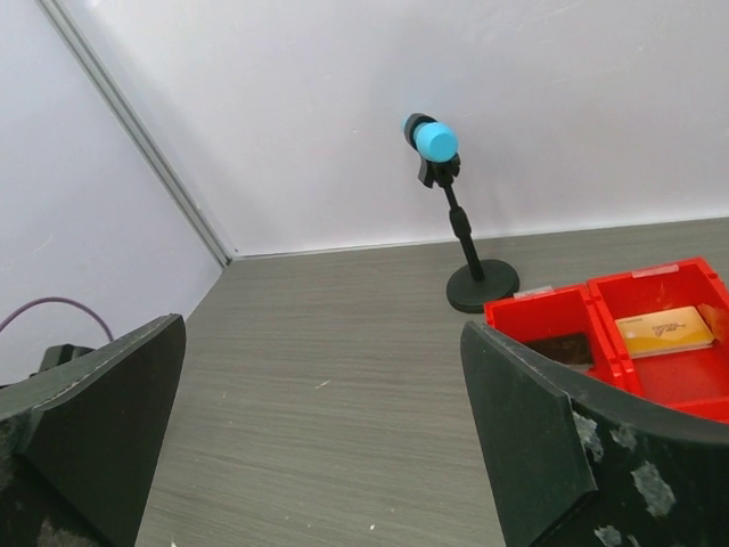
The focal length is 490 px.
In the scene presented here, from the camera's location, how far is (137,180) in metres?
1.04

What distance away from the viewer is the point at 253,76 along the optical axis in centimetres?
85.6

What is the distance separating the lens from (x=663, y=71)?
2.092 ft

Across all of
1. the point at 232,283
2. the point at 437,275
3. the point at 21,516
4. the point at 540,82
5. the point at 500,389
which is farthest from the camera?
the point at 232,283

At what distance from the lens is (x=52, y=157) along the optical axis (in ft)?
2.89

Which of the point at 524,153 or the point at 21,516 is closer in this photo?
the point at 21,516

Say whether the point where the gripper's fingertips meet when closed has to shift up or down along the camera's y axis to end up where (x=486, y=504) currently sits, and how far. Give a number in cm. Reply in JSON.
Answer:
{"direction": "down", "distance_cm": 22.5}

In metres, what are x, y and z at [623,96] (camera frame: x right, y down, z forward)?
(0.340, -0.234, 0.673)

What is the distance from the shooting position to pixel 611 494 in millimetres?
75

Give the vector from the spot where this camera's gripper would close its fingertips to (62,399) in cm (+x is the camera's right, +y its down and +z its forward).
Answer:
(-3.8, 0.4, -6.8)

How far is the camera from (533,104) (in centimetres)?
72.0

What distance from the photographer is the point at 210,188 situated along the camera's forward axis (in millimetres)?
1087

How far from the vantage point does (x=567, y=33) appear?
0.65 metres

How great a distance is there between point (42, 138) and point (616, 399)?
1043 mm

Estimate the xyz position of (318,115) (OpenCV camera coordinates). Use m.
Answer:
(-0.083, -0.277, 0.861)

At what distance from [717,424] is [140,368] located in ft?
0.37

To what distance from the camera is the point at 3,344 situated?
800 millimetres

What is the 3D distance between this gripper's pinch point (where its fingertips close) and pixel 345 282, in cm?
78.7

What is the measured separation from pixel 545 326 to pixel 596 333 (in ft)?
0.31

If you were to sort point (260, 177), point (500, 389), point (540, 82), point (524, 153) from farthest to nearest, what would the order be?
point (260, 177) → point (524, 153) → point (540, 82) → point (500, 389)

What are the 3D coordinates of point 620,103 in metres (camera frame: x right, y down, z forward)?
(0.339, -0.227, 0.680)

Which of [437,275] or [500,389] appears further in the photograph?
[437,275]

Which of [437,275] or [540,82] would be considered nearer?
[540,82]

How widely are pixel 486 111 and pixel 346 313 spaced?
1.297ft

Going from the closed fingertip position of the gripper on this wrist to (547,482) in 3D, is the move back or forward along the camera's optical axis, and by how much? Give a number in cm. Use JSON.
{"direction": "back", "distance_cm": 5.4}

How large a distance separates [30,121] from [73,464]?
996 mm

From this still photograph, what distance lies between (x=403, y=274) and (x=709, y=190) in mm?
457
